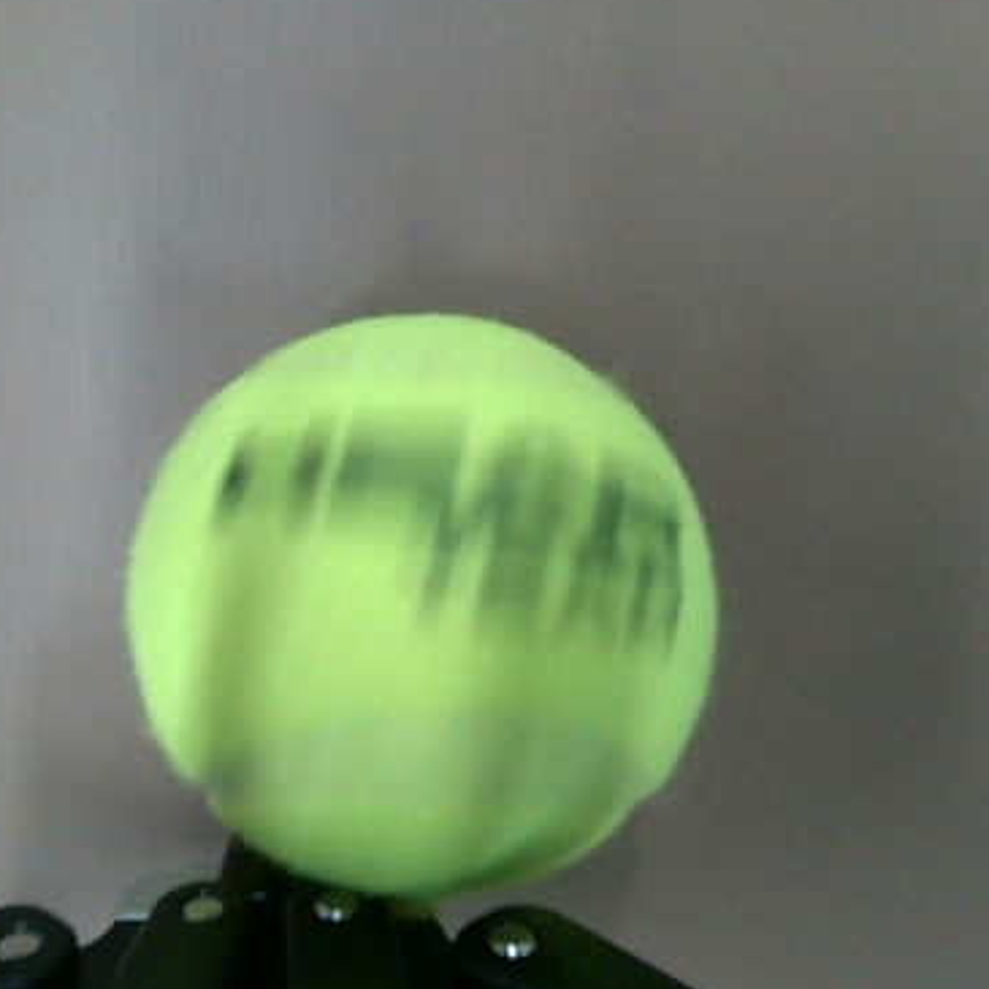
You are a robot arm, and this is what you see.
depth of the yellow-green tennis ball seen at (421, 570)
No need to be exact.
113 millimetres
Not the length, the width: how wide is the yellow-green tennis ball seen at (421, 570)? No need to be exact.
68 millimetres
